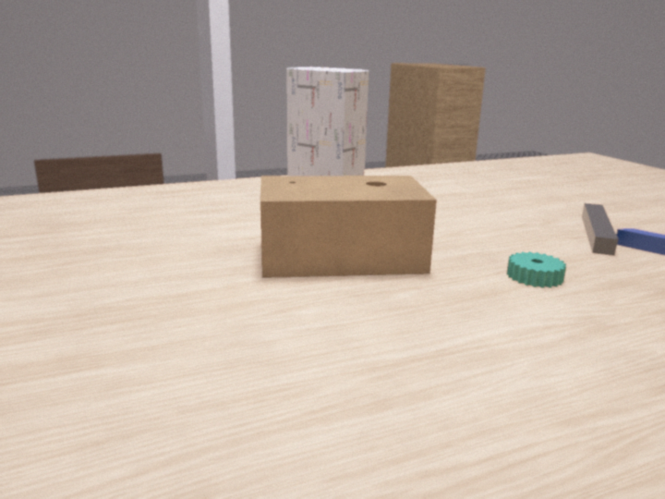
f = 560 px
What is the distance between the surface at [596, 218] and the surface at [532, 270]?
Approx. 0.200 metres
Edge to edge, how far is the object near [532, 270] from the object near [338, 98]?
Approx. 0.231 metres
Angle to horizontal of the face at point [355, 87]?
Approx. 90°
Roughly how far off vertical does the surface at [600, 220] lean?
Approx. 90°
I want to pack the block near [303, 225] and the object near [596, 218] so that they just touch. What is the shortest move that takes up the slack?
Approx. 0.191 metres
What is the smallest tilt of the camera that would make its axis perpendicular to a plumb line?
Approx. 21°
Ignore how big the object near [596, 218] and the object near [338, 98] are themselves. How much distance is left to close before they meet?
Approx. 0.275 metres
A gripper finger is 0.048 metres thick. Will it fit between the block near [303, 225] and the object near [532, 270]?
Yes
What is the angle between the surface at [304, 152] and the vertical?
Approx. 0°
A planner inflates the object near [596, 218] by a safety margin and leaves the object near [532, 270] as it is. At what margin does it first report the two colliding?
Approx. 0.083 metres
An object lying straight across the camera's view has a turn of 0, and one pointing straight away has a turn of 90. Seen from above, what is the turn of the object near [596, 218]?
Approx. 71°
